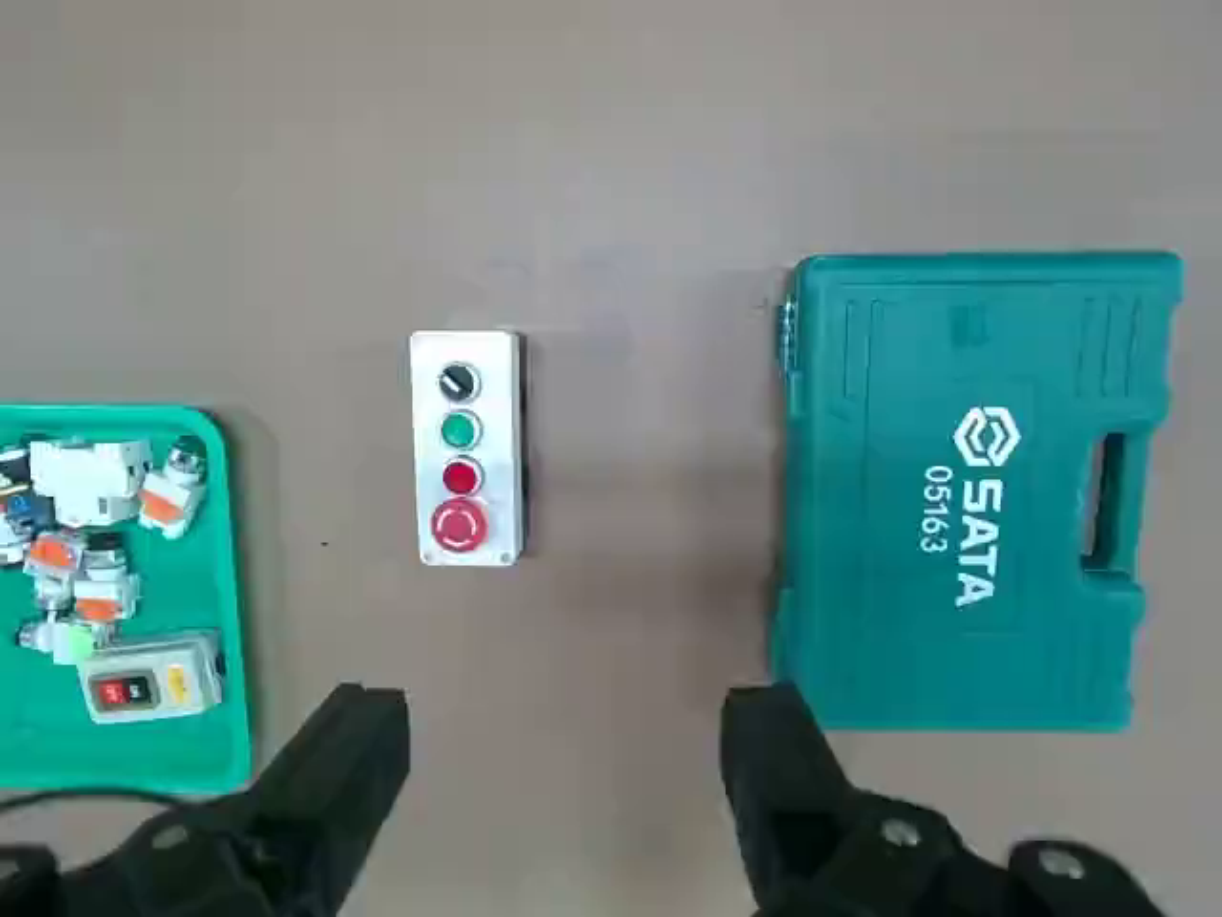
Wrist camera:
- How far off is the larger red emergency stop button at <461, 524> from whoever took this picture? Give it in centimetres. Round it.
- 52 centimetres.
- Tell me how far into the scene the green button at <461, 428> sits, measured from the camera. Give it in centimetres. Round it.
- 52 centimetres.
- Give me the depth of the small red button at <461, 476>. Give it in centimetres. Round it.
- 52 centimetres.
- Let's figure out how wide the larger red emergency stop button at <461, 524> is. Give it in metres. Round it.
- 0.04 metres.
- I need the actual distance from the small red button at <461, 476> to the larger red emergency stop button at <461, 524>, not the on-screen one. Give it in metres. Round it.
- 0.03 metres.
